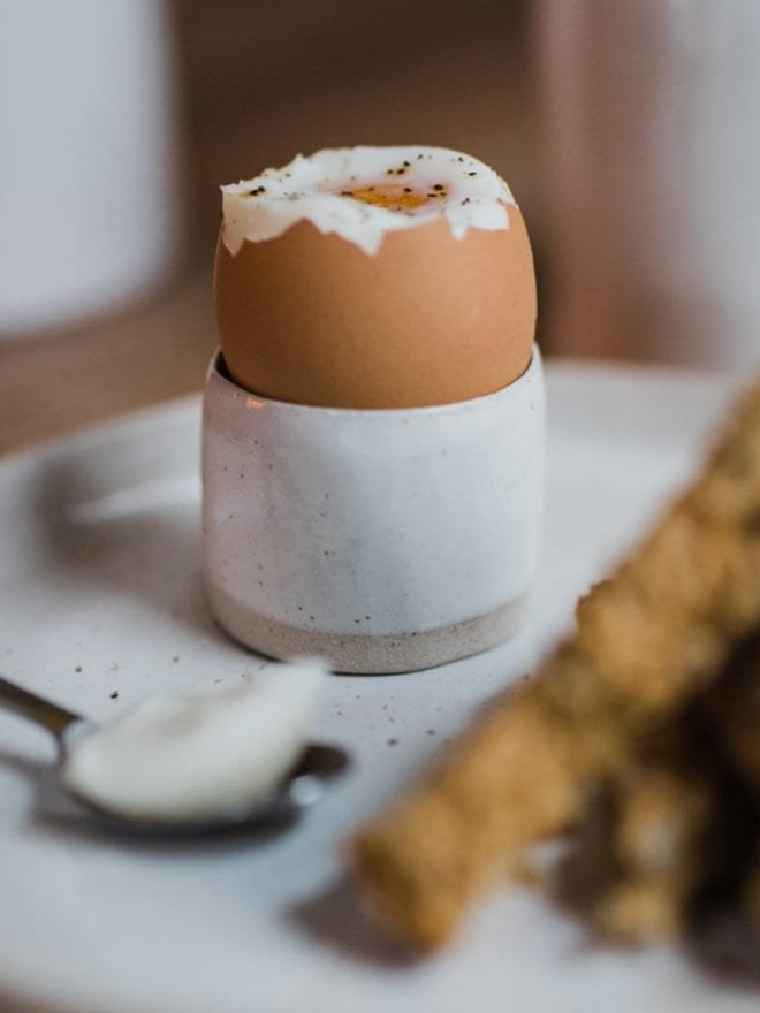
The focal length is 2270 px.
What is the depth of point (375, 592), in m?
0.322
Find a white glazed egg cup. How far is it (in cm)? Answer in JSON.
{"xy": [371, 524], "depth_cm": 31.8}
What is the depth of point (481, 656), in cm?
33.2
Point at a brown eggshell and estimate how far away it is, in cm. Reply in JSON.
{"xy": [378, 314], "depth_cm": 30.8}
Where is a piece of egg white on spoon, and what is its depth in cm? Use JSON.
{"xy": [199, 747], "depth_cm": 27.6}
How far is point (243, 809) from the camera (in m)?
0.277
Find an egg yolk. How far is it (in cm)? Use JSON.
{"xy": [395, 196], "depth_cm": 32.3}
